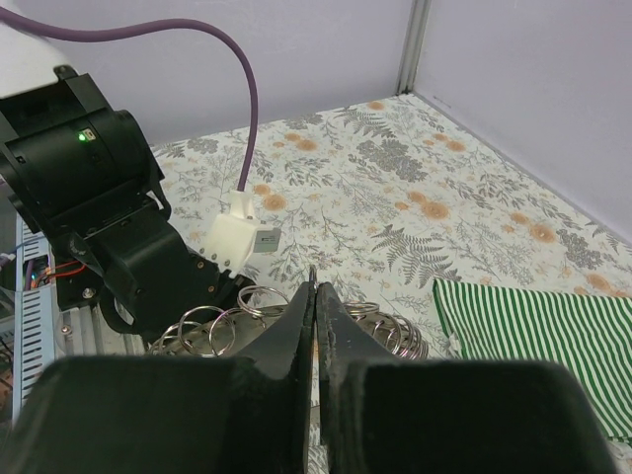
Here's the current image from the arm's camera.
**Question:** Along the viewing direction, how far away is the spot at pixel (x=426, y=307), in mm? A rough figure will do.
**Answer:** 503

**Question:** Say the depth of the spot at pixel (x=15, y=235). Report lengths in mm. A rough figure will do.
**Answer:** 555

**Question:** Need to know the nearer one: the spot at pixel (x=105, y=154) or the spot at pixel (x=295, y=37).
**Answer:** spot at pixel (x=105, y=154)

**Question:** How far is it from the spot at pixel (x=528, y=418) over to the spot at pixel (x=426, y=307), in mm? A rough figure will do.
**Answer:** 492

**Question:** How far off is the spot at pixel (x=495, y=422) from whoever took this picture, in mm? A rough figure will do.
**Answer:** 31

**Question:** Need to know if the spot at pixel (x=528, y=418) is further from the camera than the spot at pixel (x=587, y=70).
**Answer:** No

